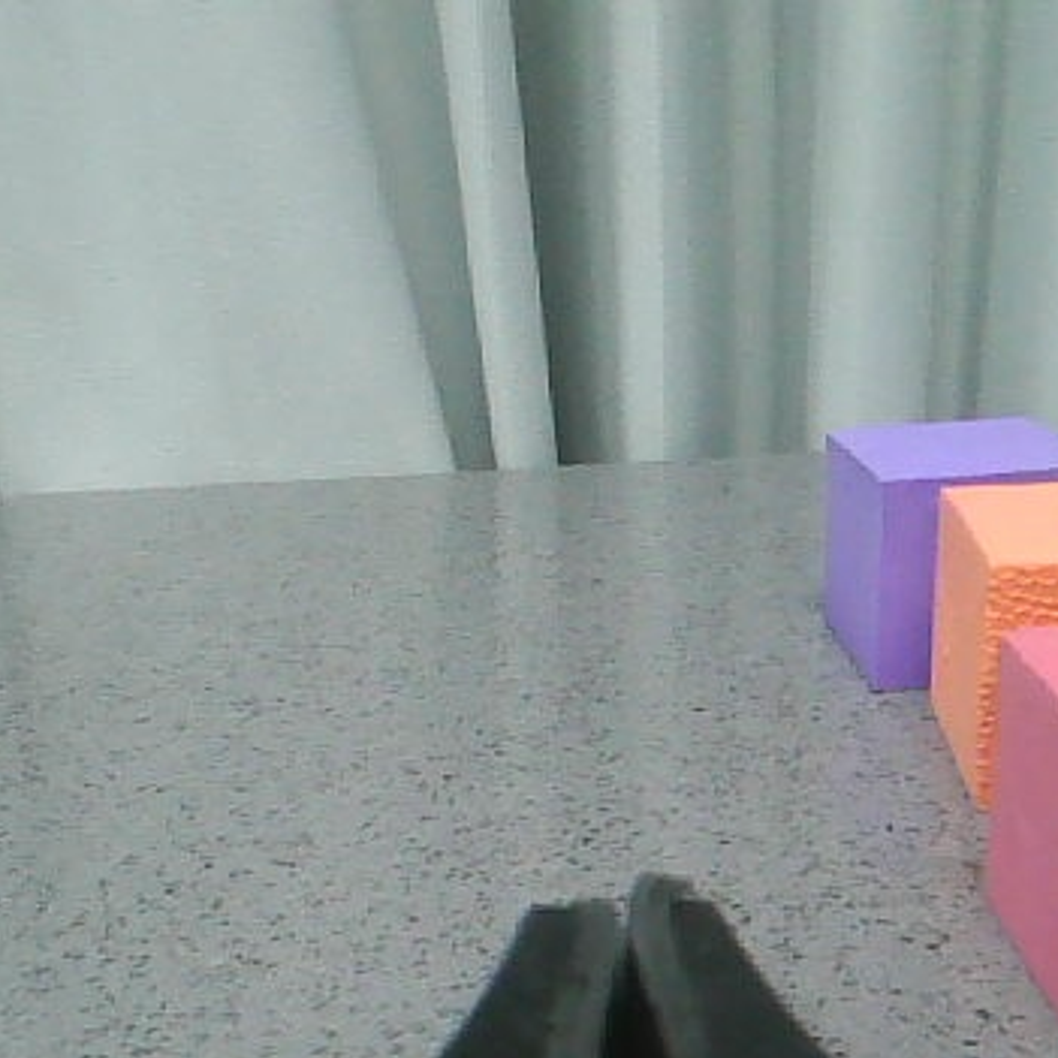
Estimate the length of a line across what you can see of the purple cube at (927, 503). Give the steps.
True span ≈ 7.5 cm
Endpoints: (830, 617), (999, 420)
Span in the image = sqrt((999 - 830)^2 + (617 - 420)^2) = 260 px
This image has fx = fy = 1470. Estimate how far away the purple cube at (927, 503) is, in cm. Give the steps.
Depth = focal length * true span / span in the image = 1470 * 7.5 / 260 = 42.4 cm
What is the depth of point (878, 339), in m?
0.648
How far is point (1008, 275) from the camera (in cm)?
67.4
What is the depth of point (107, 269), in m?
0.612
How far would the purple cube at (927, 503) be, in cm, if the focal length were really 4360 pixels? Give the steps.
Depth = focal length * true span / span in the image = 4360 * 7.5 / 260 = 125.8 cm
